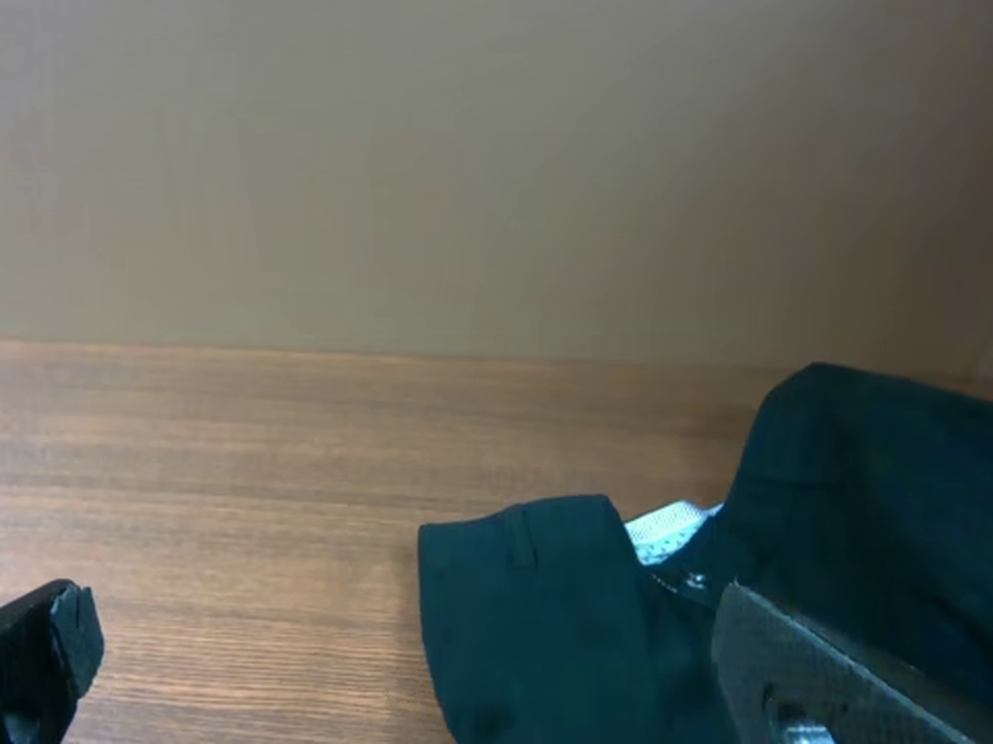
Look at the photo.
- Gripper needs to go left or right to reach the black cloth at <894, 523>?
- Right.
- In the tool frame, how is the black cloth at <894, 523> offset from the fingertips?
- Right: 24.1 centimeters, then down: 13.6 centimeters, then forward: 19.9 centimeters.
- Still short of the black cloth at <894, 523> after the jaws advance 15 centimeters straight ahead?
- Yep.
